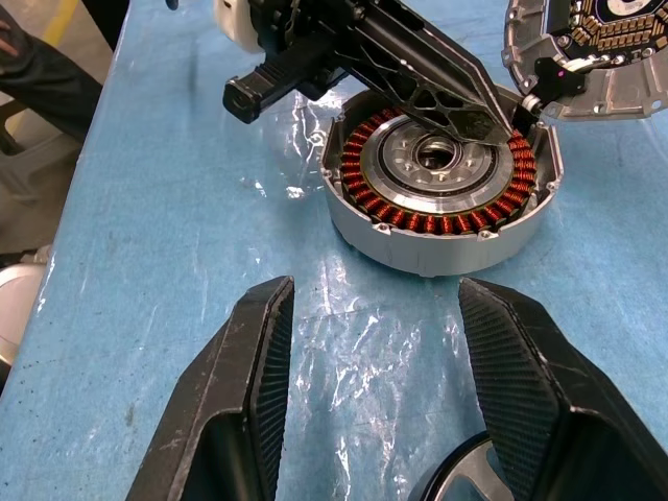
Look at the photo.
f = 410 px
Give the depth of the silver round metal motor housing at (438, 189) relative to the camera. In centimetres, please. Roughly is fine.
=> 15 cm.
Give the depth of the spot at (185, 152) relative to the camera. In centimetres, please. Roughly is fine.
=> 23 cm.
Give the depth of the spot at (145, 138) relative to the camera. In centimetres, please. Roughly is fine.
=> 24 cm.
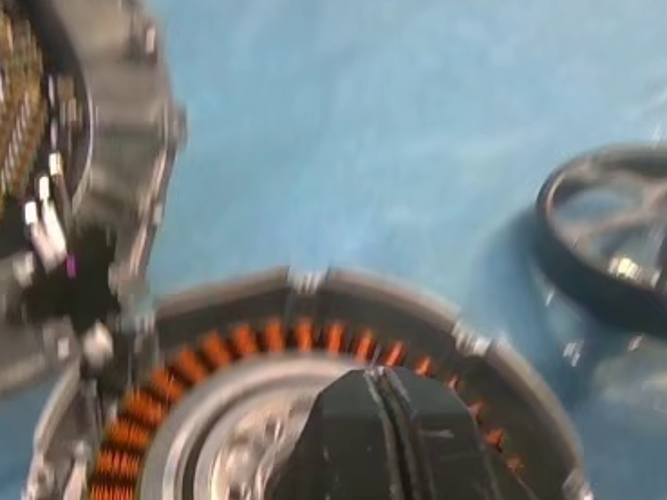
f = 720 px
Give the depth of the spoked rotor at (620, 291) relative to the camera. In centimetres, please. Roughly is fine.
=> 18 cm.
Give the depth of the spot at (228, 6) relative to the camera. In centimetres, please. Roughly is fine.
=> 28 cm.
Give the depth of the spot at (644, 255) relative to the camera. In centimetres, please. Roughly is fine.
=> 19 cm.
